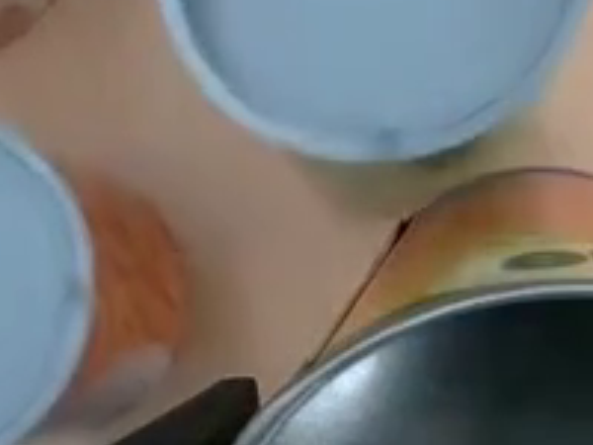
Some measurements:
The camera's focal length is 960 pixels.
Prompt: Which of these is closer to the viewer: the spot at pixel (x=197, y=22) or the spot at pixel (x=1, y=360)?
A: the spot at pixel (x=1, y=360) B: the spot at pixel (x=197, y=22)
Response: B: the spot at pixel (x=197, y=22)

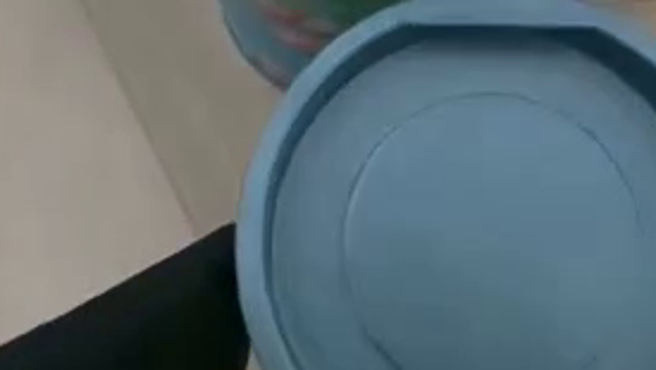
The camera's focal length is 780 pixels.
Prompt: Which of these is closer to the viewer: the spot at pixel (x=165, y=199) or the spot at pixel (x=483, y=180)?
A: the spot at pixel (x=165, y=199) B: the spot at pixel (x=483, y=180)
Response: B: the spot at pixel (x=483, y=180)

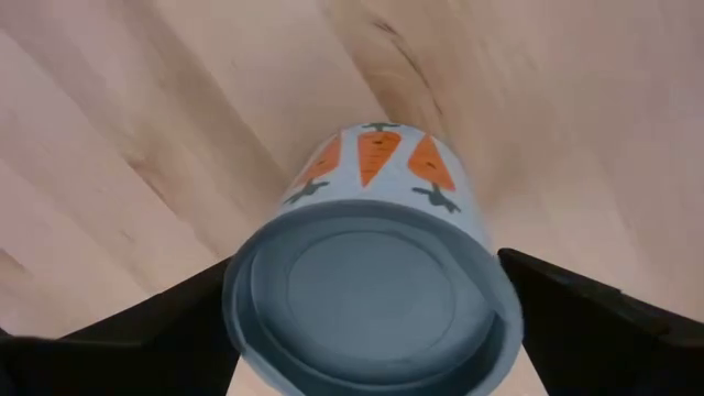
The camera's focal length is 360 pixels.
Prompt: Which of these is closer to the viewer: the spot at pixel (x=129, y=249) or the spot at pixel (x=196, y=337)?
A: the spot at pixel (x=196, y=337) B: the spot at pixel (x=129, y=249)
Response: A: the spot at pixel (x=196, y=337)

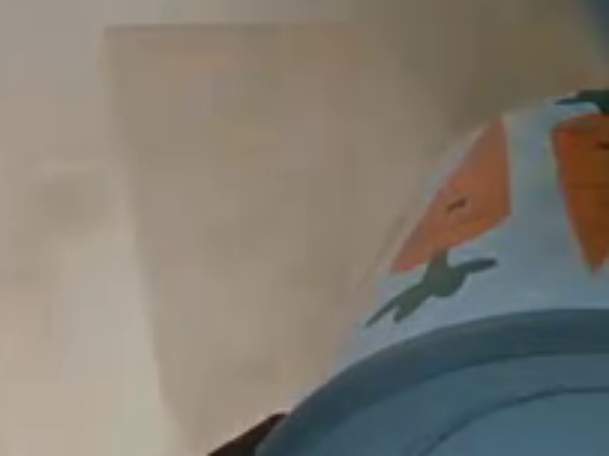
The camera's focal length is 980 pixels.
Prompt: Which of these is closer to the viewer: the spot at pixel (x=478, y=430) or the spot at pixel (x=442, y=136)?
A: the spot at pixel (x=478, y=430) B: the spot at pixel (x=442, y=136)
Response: A: the spot at pixel (x=478, y=430)

